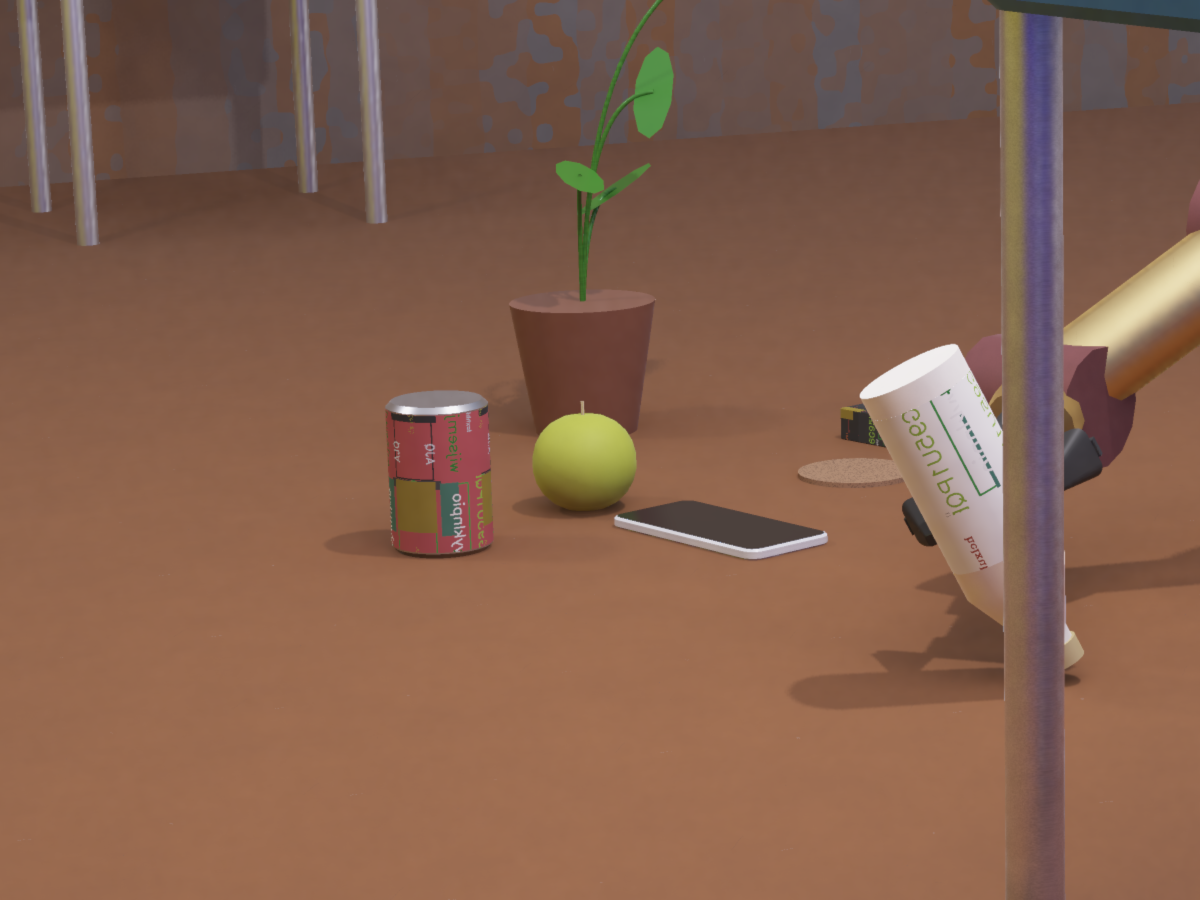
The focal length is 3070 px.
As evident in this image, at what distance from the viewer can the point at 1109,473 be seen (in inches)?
94.54

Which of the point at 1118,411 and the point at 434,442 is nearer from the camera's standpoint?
the point at 1118,411

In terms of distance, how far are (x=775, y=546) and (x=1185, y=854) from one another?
669 millimetres

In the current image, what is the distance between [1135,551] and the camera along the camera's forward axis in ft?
7.064

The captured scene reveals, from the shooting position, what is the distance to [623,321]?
8.427 feet

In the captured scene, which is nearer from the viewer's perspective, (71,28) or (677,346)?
(677,346)

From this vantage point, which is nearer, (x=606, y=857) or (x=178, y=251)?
(x=606, y=857)

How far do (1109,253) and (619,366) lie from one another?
1125mm

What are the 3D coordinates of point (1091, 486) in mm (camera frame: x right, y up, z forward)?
(377, -28, 2359)

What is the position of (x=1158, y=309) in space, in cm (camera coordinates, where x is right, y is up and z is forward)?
(36.3, 9.1, 199.9)

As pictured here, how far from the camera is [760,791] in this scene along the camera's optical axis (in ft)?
5.445

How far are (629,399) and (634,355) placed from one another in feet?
0.127

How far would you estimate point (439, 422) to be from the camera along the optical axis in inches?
85.75

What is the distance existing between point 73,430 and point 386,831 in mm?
1174

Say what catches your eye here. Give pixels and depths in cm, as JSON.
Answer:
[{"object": "bottle", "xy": [951, 468], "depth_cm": 179.2}, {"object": "can", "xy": [439, 474], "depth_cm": 218.6}]

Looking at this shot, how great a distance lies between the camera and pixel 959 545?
5.933 ft

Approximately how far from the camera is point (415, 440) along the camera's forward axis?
85.96 inches

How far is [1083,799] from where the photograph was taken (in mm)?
1628
